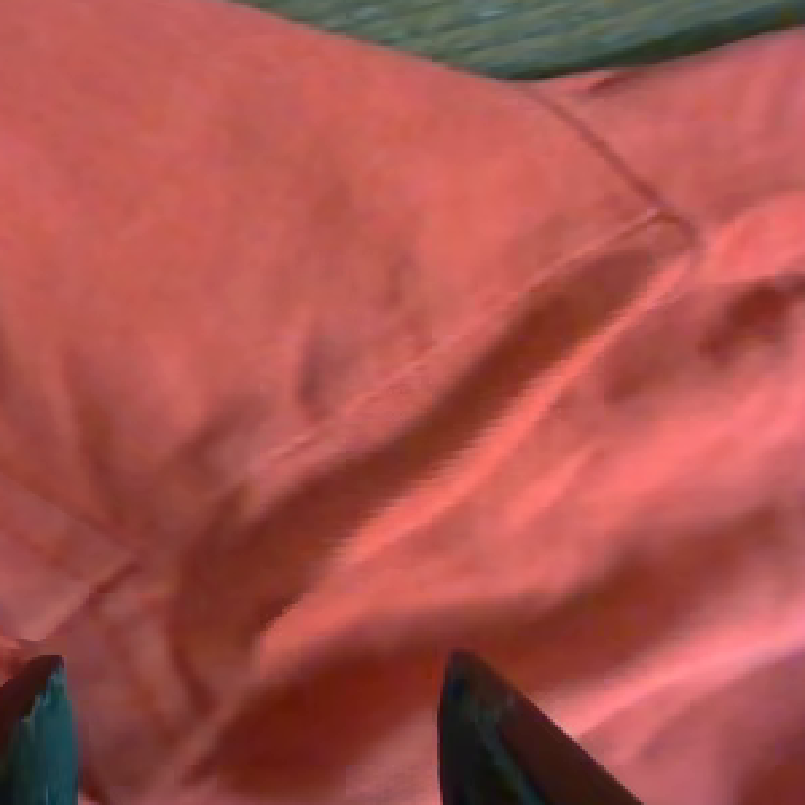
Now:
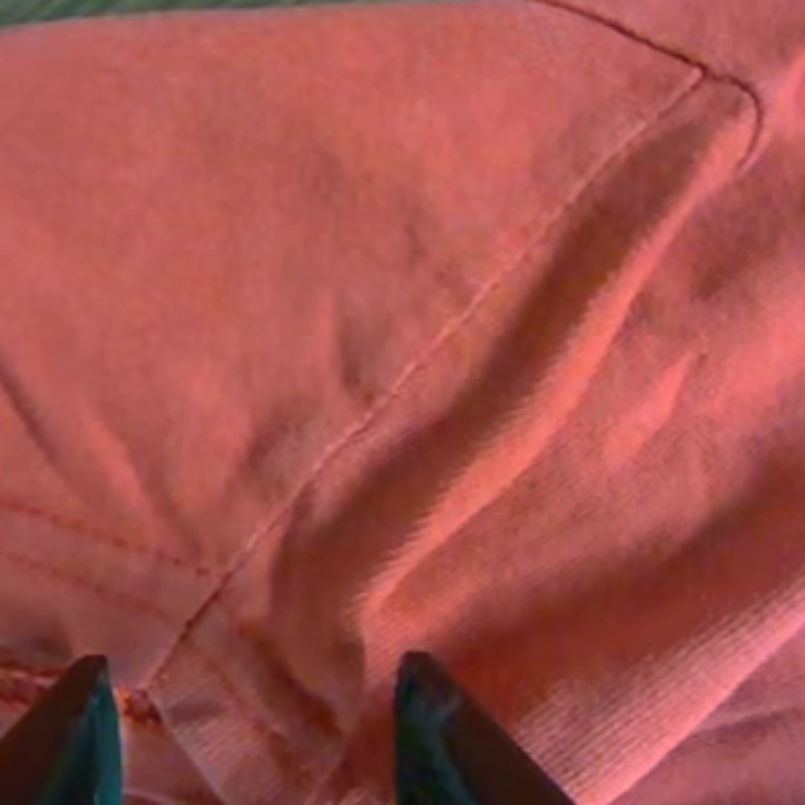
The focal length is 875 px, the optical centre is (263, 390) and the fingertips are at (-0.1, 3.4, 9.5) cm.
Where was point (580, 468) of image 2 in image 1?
[480, 525]
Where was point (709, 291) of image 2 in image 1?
[617, 397]
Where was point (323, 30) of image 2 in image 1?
[365, 67]
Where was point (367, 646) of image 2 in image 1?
[262, 645]
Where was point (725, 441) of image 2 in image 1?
[598, 529]
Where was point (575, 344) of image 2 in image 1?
[508, 415]
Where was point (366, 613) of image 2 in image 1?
[270, 613]
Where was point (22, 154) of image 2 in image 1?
[56, 89]
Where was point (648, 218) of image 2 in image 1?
[593, 321]
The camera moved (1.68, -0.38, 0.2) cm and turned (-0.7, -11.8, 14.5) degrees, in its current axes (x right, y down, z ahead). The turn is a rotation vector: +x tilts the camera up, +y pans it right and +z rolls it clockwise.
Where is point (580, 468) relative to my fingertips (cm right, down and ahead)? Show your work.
Same point in image 1: (480, 525)
Lens distortion: small
Without the rotation = (480, 525) rotated by (0.7, 11.8, -14.5) degrees = (711, 437)
Shift in x = 711 - 580 = 131 px
Pixels from centre = 711 - 263 = 448 px
Depth = (focal length × move right - pixels from centre × move ahead) / shift = (875 × 1.68 - 448 × 0.2) / 131 = (1470 - 89.6) / 131 = 1380.4 / 131 = 10.5 cm
Right of the camera = (x - centre x) × depth / focal length = (580 - 263) × 10.5 / 875 = 3.8 cm
Down from the camera = (y - centre y) × depth / focal length = (468 - 390) × 10.5 / 875 = 0.9 cm
From the fingertips = (right, down, depth) - fingertips = (3.8, 0.9, 10.5) - (-0.1, 3.4, 9.5) = (3.9, -2.5, 1.0) cm
Between the fingers? no
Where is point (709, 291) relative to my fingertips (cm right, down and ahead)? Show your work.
Same point in image 1: (617, 397)
Lens distortion: small
Without the rotation = (617, 397) rotated by (0.7, 11.8, -14.5) degrees = (835, 263)
Shift in x = 835 - 709 = 126 px
Pixels from centre = 835 - 263 = 572 px
Depth = (focal length × move right - pixels from centre × move ahead) / shift = (875 × 1.68 - 572 × 0.2) / 126 = (1470 - 114.4) / 126 = 1355.6 / 126 = 10.8 cm
Right of the camera = (x - centre x) × depth / focal length = (709 - 263) × 10.8 / 875 = 5.5 cm
Down from the camera = (y - centre y) × depth / focal length = (291 - 390) × 10.8 / 875 = -1.2 cm
From the fingertips = (right, down, depth) - fingertips = (5.5, -1.2, 10.8) - (-0.1, 3.4, 9.5) = (5.6, -4.6, 1.3) cm
Between the fingers? no
